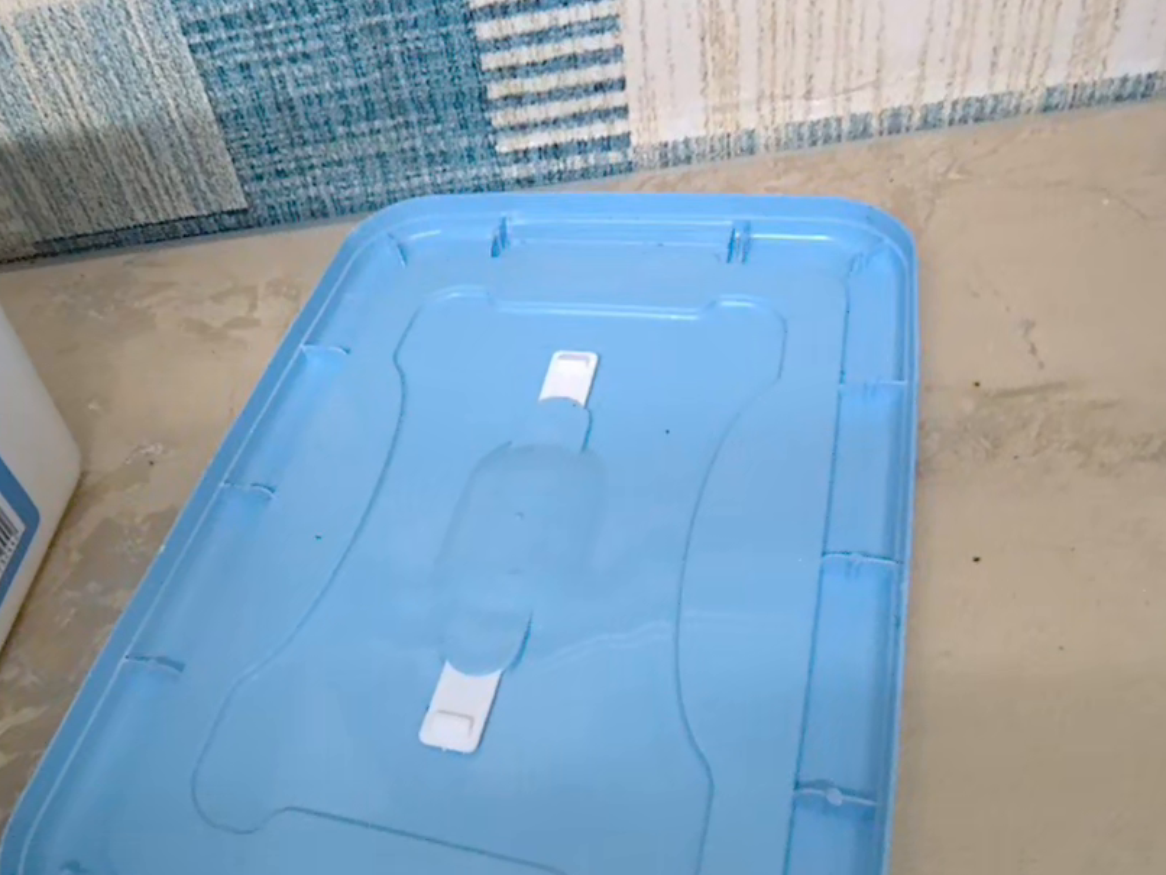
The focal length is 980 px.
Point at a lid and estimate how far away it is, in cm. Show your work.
Position in the image: (476, 748)
Edges: (116, 631), (895, 699)
Span in pixels = sqrt((895 - 116)^2 + (699 - 631)^2) = 782 px
Physical span ≈ 25.3 cm
Depth = focal length * physical span / span in pixels = 980 * 25.3 / 782 = 31.7 cm
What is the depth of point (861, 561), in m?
0.303
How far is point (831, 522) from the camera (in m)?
0.316
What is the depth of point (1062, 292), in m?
0.369
